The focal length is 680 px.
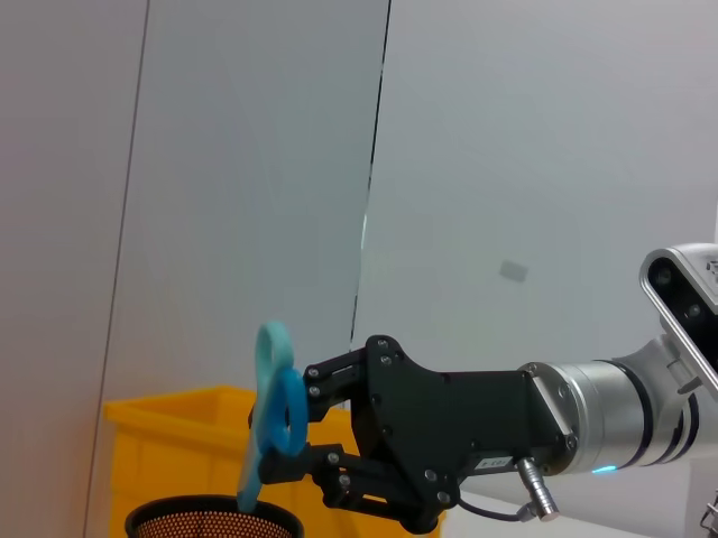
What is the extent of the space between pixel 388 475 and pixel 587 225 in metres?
0.582

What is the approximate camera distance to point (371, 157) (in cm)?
88.8

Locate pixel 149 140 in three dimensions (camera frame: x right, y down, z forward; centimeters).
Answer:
(-16.1, -10.6, 55.0)

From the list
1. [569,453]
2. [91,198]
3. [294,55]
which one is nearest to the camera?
[569,453]

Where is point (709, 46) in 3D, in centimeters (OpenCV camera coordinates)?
(38.7, -24.5, 74.4)

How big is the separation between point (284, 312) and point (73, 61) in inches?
13.56

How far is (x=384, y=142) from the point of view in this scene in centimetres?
88.2

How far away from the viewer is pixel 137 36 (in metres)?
0.531

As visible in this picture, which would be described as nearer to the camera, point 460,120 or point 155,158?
point 155,158

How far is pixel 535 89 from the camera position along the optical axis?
81.1 centimetres

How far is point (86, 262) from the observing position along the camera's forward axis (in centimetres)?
50.4

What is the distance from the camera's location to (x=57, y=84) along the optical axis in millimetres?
472

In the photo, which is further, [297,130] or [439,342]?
[439,342]

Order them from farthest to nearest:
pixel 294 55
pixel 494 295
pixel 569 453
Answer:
pixel 494 295, pixel 294 55, pixel 569 453

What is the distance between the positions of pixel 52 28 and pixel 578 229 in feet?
1.864

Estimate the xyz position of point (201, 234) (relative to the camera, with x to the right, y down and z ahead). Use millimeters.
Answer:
(-134, -34, 612)

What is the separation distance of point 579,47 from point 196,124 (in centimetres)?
46.3

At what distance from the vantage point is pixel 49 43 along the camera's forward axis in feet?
1.523

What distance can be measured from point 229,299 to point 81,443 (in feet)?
0.630

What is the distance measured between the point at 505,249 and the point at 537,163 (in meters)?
0.107

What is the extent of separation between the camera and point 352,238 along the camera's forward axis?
0.864 meters

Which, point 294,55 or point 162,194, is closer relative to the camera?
point 162,194

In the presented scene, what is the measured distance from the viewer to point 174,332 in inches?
23.29
